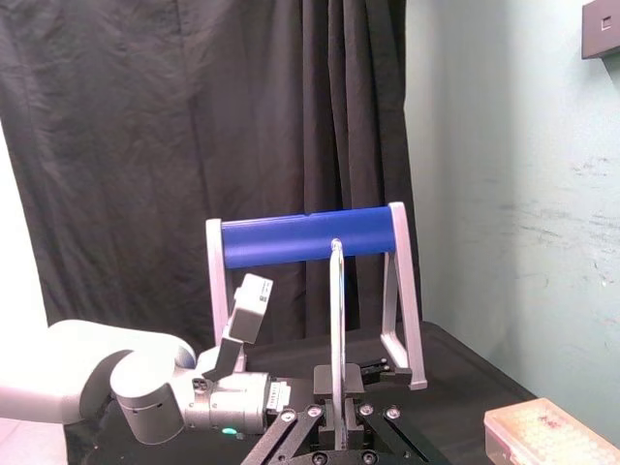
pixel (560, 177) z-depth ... 77 centimetres
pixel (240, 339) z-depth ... 31 centimetres
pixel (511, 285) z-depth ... 95 centimetres
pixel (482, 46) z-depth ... 92 centimetres
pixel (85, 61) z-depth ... 123 centimetres
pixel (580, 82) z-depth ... 69 centimetres
